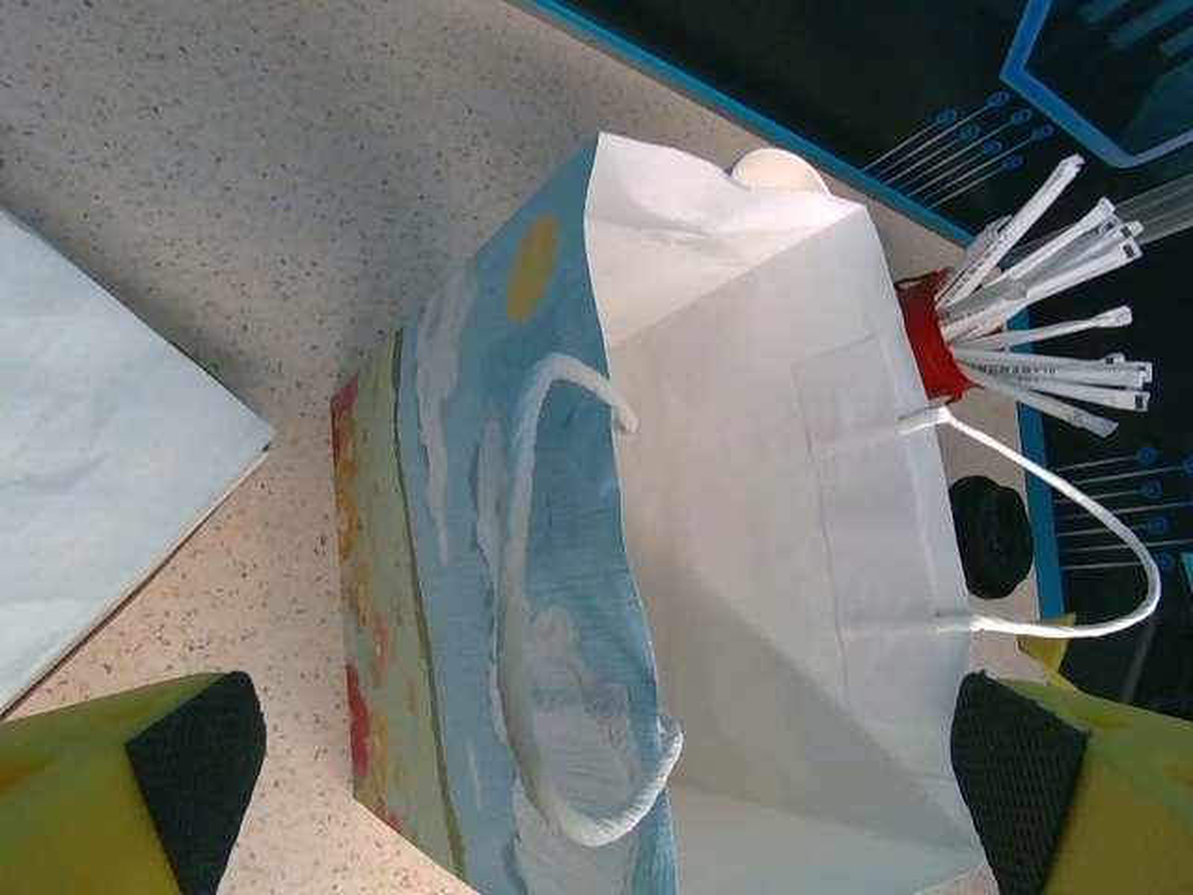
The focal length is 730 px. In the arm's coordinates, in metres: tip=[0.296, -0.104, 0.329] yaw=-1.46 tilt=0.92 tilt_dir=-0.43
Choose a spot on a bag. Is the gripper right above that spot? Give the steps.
Bag: at (768, 523)
Spot straight below the gripper: (240, 664)
Offset right in the image ≈ 0.159 m
Offset up in the image ≈ 0.059 m
Image right, in the arm's axes = (cos(yaw), sin(yaw)) = (cos(-1.46), sin(-1.46)) = (0.111, -0.994)
Image up, in the arm's axes = (-sin(yaw), cos(yaw)) = (0.994, 0.111)
Move = offset right × image right + offset up × image up = 0.159 × (0.111, -0.994) + 0.059 × (0.994, 0.111) = (0.076, -0.151) m
New position = tip + move = (0.296, -0.104) + (0.076, -0.151) = (0.372, -0.255) m
Length of the move = √(0.076² + (-0.151)²) = 0.169 m
Lined up (within 0.02 m)? 0.169 ≥ 0.02, so no
